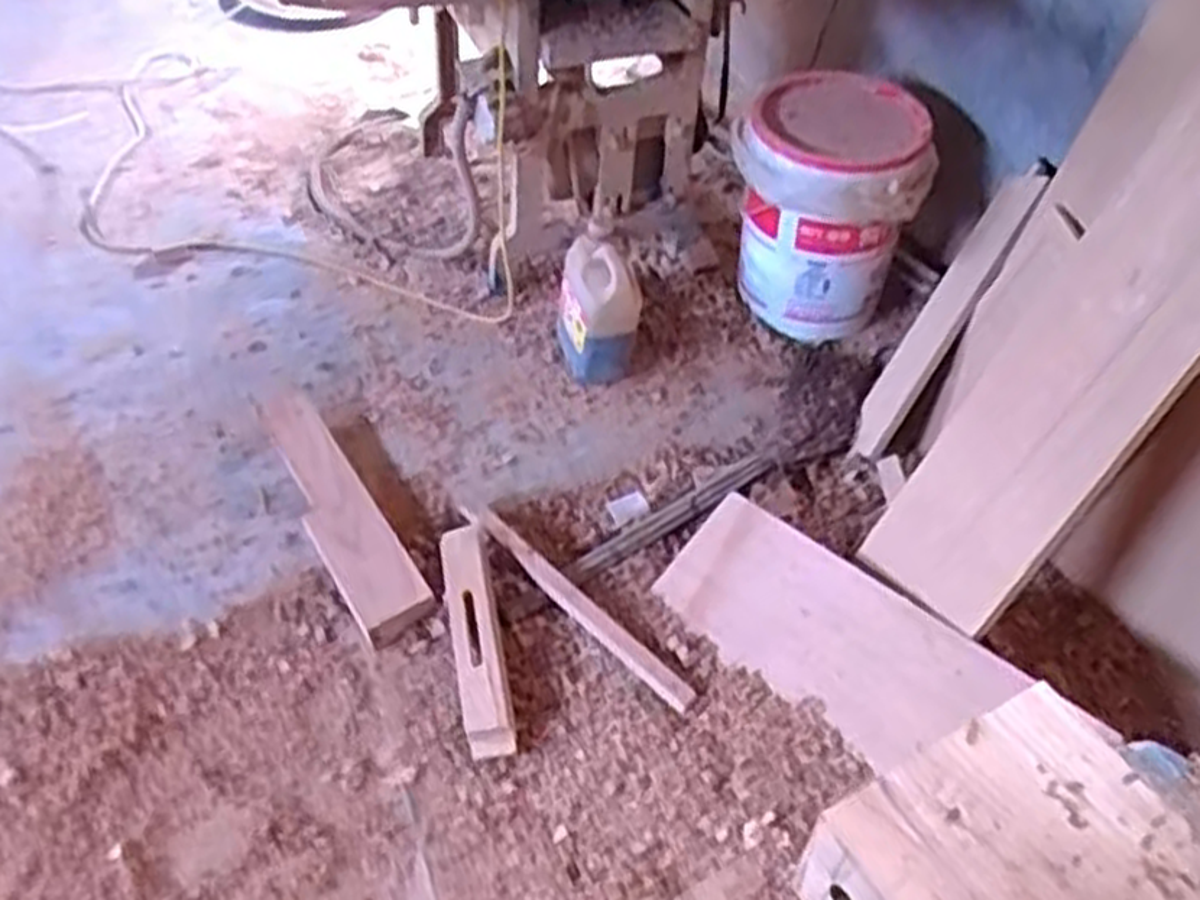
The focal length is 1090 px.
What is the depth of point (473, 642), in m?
1.502
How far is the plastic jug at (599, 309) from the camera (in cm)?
185.4
